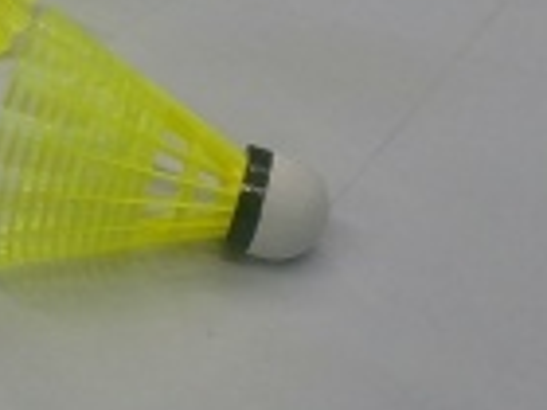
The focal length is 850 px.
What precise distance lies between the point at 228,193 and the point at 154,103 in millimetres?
27

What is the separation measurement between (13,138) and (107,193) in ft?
0.080

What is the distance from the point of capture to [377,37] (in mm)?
320

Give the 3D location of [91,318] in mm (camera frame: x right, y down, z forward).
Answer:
(-43, 26, 201)

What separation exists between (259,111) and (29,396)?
128mm

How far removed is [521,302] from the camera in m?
0.208

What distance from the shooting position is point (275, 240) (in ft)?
0.674

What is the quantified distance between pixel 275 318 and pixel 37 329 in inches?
2.18

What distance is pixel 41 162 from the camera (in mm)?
187

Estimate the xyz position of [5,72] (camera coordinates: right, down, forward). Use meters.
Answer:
(-0.093, -0.046, 0.294)

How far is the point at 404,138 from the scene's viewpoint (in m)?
0.265

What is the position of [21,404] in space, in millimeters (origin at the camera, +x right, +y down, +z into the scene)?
(-53, 42, 180)

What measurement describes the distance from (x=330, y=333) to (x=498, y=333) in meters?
0.040

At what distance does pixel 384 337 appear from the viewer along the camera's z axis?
19.8 cm

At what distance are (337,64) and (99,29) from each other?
9.2 centimetres

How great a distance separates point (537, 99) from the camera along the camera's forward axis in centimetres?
28.7

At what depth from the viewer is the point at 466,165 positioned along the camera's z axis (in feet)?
0.833

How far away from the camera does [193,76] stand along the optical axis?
29.3 centimetres
